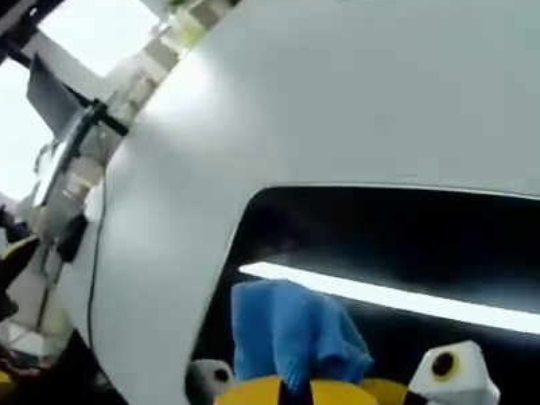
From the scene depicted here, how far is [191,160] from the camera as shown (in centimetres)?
30.5

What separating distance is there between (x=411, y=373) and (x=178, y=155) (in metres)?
0.324

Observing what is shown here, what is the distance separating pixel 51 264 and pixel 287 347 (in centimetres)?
257.1

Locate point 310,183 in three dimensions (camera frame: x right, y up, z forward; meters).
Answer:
(0.026, 0.012, 0.181)

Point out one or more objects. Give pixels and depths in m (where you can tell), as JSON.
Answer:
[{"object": "mirror", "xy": [469, 257]}, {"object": "blue cloth", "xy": [295, 328], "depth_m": 0.102}]

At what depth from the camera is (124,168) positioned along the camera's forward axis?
46.2 cm

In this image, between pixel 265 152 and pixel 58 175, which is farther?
pixel 58 175

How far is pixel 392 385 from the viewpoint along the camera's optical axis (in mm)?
92

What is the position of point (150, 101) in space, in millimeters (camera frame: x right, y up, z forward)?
(-291, 257, 624)

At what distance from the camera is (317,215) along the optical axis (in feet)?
0.540

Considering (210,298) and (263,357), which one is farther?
(210,298)

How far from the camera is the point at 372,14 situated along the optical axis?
28.1 centimetres

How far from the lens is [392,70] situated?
203 millimetres

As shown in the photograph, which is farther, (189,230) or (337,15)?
(337,15)

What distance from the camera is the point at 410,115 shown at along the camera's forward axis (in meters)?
0.170

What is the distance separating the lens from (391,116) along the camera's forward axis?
0.586 ft

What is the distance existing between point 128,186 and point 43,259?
221.8 cm

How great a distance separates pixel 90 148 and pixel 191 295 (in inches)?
39.56
